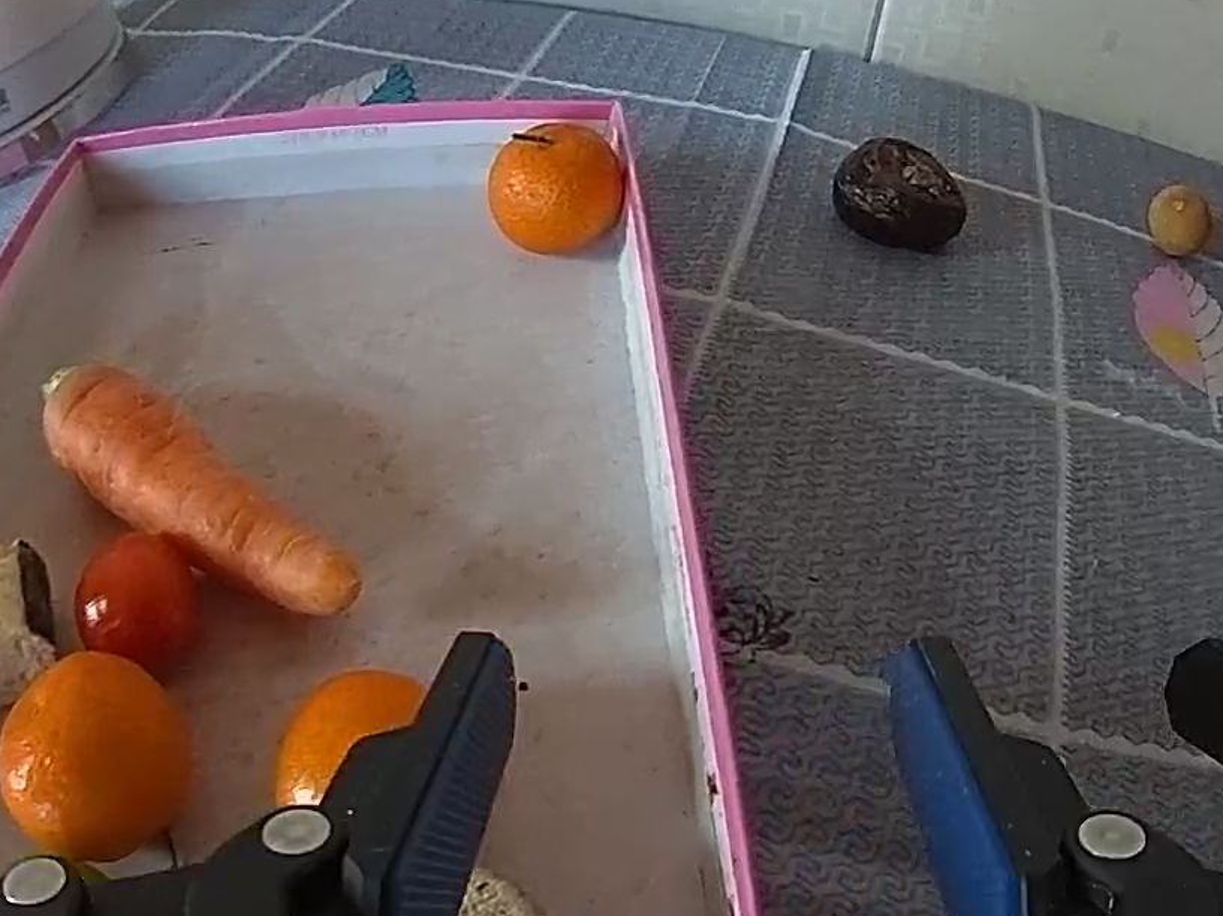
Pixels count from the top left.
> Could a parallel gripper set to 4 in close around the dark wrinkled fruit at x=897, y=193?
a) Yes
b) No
a) Yes
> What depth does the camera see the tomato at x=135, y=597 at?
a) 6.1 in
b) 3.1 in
a) 6.1 in
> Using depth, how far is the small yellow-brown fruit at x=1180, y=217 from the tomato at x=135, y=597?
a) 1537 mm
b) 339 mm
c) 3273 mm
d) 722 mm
b) 339 mm
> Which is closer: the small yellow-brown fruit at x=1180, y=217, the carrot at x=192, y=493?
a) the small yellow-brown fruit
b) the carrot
b) the carrot
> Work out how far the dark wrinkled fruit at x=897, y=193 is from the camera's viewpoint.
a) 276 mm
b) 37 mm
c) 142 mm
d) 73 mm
a) 276 mm
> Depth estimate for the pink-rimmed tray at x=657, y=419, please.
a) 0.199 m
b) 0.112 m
a) 0.199 m
